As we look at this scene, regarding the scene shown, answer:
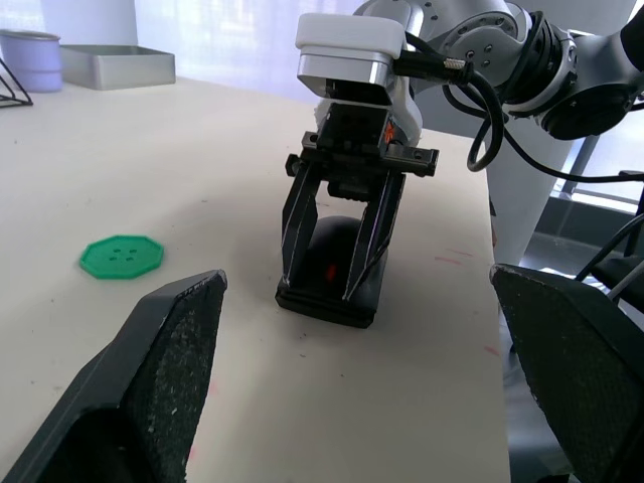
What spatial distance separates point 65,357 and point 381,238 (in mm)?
167

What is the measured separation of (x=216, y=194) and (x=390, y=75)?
22.7 cm

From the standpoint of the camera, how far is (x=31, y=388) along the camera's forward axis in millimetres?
165

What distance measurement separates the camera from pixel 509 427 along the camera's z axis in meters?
0.184

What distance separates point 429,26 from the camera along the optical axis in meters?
0.264

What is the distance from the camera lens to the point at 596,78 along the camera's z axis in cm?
29.9

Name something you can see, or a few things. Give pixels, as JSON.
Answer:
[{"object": "mouse", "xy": [335, 264]}]

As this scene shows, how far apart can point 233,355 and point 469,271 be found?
0.642 feet

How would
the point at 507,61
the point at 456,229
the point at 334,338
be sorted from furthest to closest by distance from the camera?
the point at 456,229
the point at 507,61
the point at 334,338

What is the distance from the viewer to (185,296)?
78 mm

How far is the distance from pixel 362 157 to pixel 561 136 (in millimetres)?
223

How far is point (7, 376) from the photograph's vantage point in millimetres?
169

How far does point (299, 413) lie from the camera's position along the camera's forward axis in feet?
0.565

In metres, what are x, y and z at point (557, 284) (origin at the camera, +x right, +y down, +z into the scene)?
(0.047, 0.008, 0.078)

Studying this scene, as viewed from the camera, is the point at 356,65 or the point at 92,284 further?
the point at 92,284

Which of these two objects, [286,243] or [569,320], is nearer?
[569,320]

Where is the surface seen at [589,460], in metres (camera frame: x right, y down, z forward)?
(0.046, 0.038, 0.067)

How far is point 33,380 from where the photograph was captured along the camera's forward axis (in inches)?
6.63
